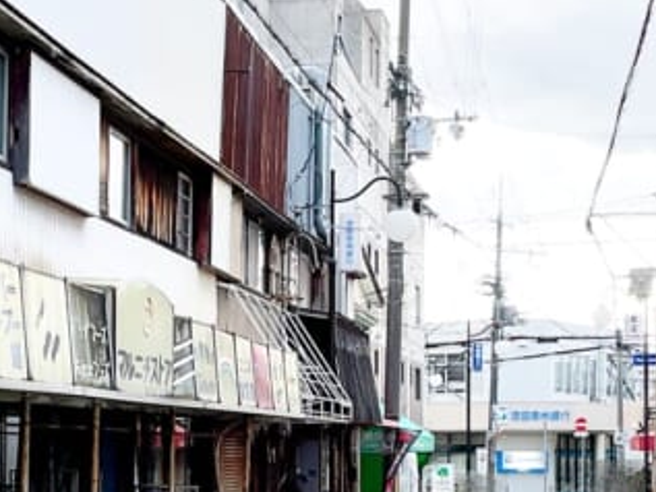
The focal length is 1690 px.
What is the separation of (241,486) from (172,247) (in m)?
6.49

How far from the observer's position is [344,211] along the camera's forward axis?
124 feet

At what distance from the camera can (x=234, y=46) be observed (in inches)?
1012

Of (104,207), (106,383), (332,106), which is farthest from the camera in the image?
(332,106)

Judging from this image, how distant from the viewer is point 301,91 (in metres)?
32.8

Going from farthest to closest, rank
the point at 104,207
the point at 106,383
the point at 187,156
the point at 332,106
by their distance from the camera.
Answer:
the point at 332,106 → the point at 187,156 → the point at 104,207 → the point at 106,383

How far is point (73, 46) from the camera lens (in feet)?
57.0

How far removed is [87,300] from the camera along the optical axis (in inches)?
598

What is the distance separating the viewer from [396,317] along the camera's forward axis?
35.1 metres

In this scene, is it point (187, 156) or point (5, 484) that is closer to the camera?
point (5, 484)

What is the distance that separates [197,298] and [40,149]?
25.4 feet

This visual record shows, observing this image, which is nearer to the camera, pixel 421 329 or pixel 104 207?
pixel 104 207

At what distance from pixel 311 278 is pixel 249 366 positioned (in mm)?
12591

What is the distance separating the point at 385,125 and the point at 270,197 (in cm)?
2231

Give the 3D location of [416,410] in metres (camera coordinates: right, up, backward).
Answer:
(2.78, -5.19, -53.83)

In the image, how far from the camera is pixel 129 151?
821 inches

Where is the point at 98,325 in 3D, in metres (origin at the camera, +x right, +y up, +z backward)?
(-2.09, -0.73, -15.30)

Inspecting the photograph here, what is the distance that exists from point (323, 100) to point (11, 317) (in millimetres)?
23182

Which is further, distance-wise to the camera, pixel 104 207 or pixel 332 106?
pixel 332 106

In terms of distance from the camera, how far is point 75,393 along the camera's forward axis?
14110 millimetres

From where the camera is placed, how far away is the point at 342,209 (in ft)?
124

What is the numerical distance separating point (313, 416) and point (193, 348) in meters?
8.53

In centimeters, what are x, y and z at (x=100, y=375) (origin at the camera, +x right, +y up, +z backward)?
(-203, -116, -1500)
